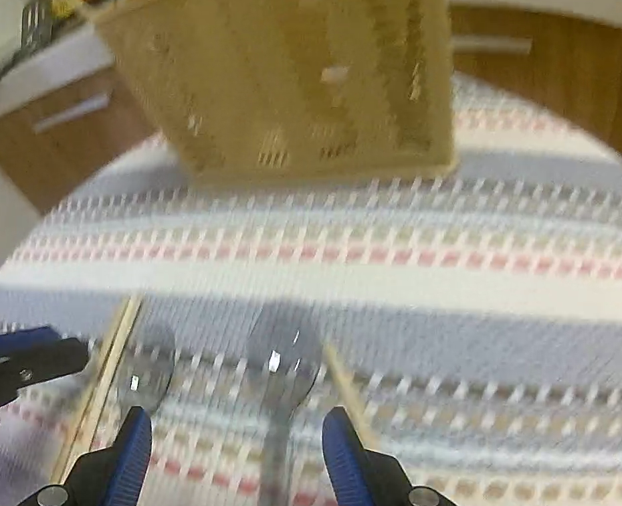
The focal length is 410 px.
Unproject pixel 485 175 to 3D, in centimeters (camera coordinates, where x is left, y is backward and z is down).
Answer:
(-11.4, -24.8, -5.3)

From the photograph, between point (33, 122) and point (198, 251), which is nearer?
point (198, 251)

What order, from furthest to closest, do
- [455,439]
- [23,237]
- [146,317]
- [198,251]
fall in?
[23,237] > [198,251] > [146,317] > [455,439]

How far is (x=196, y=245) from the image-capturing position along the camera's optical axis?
0.857 ft

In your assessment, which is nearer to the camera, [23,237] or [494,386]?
[494,386]

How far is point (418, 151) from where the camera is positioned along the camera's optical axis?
0.252 metres

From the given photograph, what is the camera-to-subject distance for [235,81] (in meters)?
0.222

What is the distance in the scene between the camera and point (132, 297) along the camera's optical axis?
24.5cm

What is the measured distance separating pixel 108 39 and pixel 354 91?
0.144 meters

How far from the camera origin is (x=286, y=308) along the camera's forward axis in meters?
0.216

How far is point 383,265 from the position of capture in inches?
8.68

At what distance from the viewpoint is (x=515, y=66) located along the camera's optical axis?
14.79 inches

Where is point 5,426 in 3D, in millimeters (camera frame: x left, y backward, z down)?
(201, -198, 109)

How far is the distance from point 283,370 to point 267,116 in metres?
0.148

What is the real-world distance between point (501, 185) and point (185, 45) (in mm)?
203

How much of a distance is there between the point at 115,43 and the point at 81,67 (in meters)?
0.287

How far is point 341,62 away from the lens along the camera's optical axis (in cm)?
20.7
